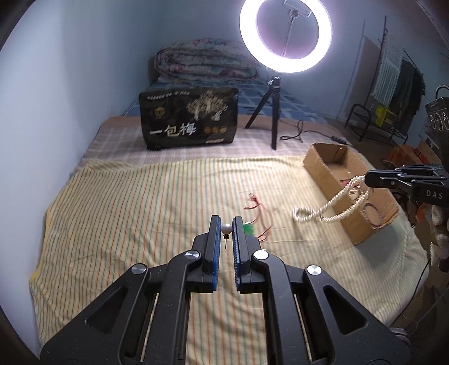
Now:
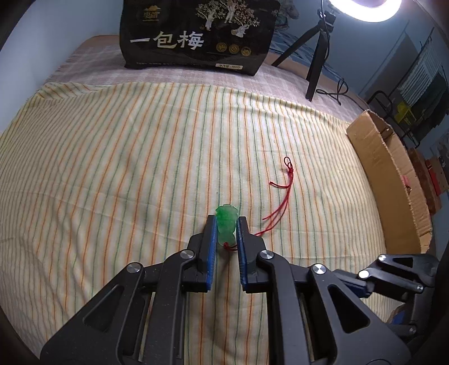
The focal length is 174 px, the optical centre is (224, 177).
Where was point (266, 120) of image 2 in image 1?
[240, 174]
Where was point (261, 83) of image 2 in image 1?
[237, 147]
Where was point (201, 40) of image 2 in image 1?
[194, 127]
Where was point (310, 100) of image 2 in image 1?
[274, 148]
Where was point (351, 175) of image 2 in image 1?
[305, 193]
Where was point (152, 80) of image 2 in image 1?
[170, 159]
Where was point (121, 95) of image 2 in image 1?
[155, 172]
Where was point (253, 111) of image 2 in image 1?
[232, 170]
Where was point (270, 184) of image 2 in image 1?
[244, 208]
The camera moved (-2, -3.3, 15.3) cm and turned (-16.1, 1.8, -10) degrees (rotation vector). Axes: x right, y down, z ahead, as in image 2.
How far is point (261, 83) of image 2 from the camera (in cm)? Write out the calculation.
Match in image 1: (237, 147)
Lens distortion: too large to triangulate
Depth by eye ≈ 26.2 cm
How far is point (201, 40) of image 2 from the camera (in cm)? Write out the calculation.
Match in image 1: (194, 127)
Lens distortion: too large to triangulate
Depth by eye ≈ 19.9 cm
